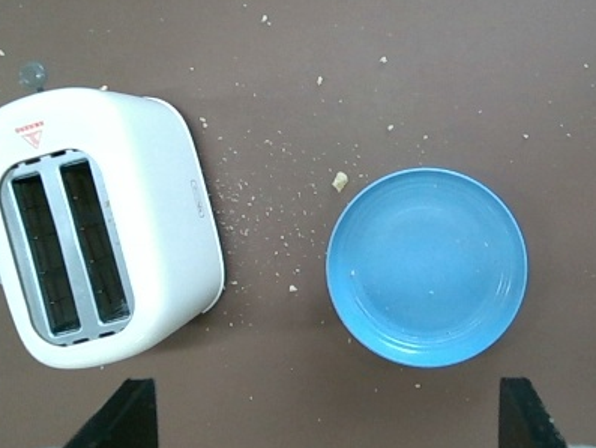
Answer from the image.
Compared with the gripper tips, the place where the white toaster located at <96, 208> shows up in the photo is higher.
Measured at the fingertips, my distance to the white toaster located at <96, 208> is 36.5 centimeters.
